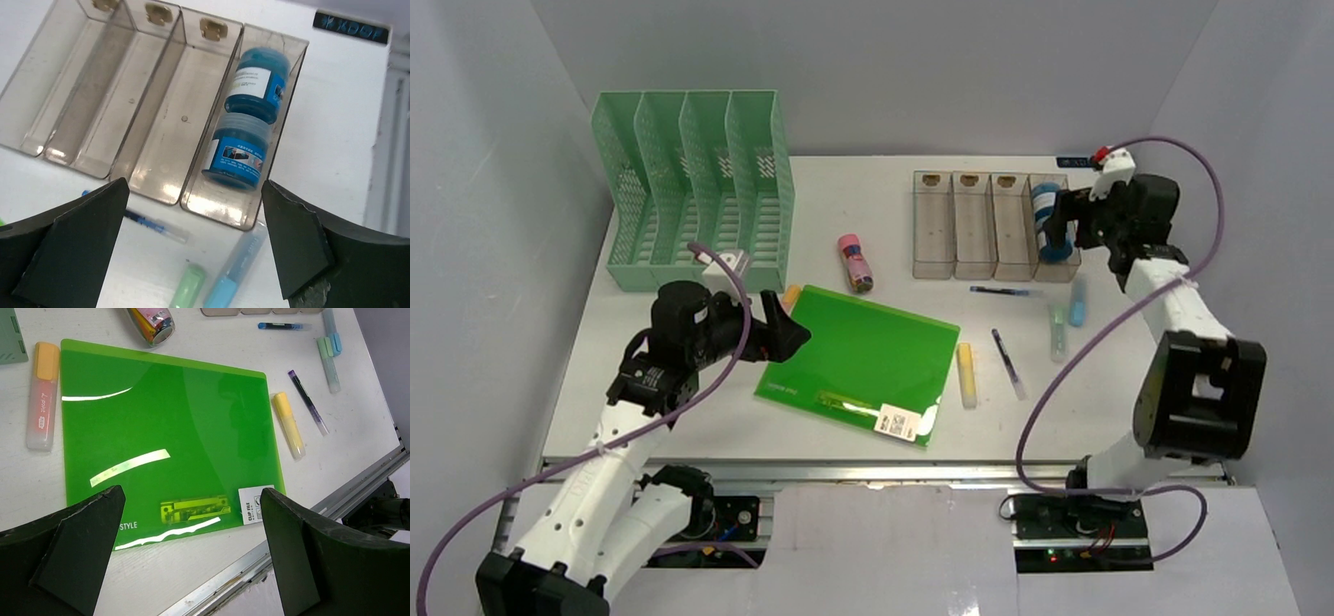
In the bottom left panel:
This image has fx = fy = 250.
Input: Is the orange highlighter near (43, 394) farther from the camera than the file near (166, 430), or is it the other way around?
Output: That's the file.
